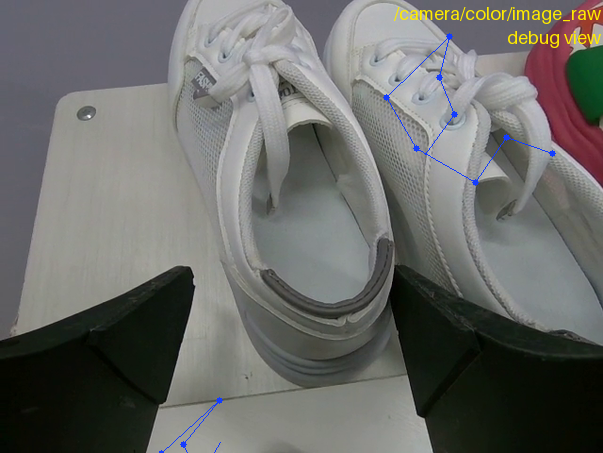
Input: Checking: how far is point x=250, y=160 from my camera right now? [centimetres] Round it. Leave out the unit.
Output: 13
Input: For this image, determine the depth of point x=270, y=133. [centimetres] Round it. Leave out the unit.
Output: 13
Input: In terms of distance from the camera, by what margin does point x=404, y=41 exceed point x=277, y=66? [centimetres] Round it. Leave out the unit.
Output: 4
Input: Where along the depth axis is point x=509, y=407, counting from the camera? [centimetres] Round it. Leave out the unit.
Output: 6
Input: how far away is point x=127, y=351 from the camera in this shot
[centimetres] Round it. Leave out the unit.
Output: 10
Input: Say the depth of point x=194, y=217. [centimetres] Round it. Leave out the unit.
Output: 21
